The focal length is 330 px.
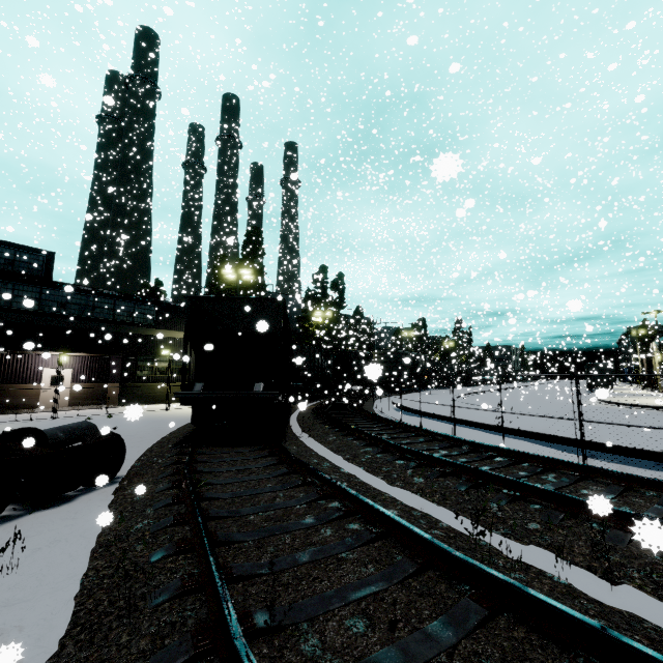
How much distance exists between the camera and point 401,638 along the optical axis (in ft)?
8.14

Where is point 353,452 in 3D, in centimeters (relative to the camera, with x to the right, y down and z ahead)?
(59, 320, 878)

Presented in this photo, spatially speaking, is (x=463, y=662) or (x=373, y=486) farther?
(x=373, y=486)

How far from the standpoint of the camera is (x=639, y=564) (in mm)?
3521

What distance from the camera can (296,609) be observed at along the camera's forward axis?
109 inches

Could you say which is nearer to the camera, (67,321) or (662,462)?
(662,462)

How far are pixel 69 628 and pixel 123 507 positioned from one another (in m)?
2.70

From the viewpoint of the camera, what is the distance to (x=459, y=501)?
533 centimetres

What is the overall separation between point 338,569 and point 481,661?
146 cm

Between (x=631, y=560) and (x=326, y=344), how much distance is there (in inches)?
1482

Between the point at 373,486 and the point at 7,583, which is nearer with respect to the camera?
the point at 7,583

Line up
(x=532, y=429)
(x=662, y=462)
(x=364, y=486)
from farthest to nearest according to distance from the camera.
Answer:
(x=532, y=429)
(x=662, y=462)
(x=364, y=486)

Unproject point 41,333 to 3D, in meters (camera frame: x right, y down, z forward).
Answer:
(-17.03, 0.09, 19.50)

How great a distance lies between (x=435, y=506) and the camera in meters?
5.29

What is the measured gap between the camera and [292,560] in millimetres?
3488

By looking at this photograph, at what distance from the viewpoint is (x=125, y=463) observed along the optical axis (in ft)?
25.8

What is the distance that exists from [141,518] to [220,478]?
1839 mm

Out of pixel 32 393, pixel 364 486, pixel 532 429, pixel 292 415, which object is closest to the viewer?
pixel 364 486

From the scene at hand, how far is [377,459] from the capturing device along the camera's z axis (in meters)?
7.92

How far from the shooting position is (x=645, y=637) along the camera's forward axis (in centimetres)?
255

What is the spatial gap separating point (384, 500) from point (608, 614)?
9.76 ft

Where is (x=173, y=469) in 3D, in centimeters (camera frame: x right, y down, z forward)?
(-313, 274, 658)

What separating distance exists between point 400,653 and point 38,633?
284 cm
